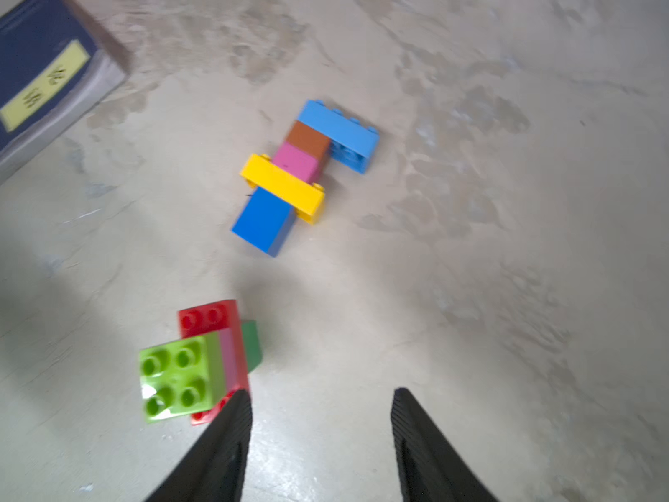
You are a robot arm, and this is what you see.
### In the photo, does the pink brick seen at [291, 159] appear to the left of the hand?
Yes

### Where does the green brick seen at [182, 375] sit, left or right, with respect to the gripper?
Left

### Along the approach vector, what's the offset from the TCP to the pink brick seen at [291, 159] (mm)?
162 mm

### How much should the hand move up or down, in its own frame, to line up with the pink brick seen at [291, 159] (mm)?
Up: 47 mm

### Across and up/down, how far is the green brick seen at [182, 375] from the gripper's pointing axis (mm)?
Left: 67 mm / down: 23 mm

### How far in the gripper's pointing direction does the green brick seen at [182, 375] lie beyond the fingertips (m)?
0.032 m

